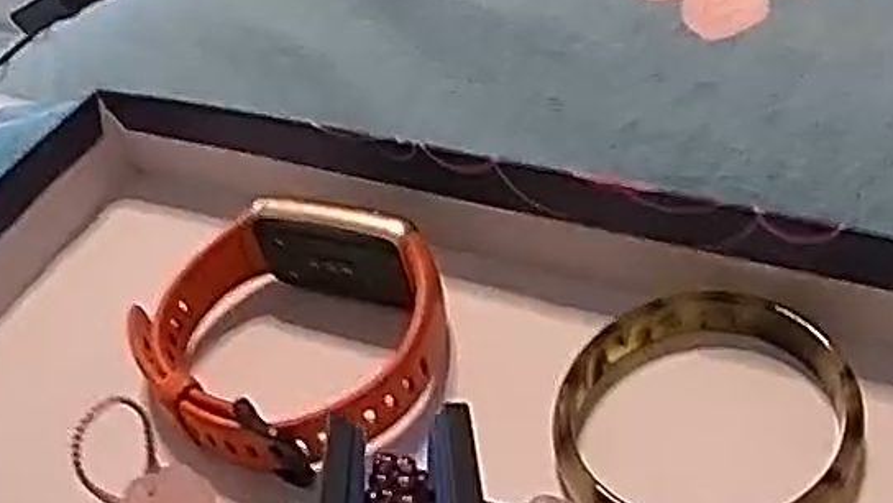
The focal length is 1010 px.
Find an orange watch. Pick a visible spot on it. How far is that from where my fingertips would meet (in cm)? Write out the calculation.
Where the fingertips would meet: at (395, 476), depth ≈ 12.9 cm
Orange watch: at (332, 250), depth ≈ 23.1 cm
Ahead = object depth - fingertip depth = 23.1 - 12.9 = 10.2 cm
Right of the fingertips ≈ -1.4 cm
Down from the fingertips ≈ -2.5 cm
Straight-line distance = √(ahead² + right² + down²) = √(10.2² + (-1.4)² + (-2.5)²) = 10.6 cm
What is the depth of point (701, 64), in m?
0.391
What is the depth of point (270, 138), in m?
0.261
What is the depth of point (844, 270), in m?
0.189
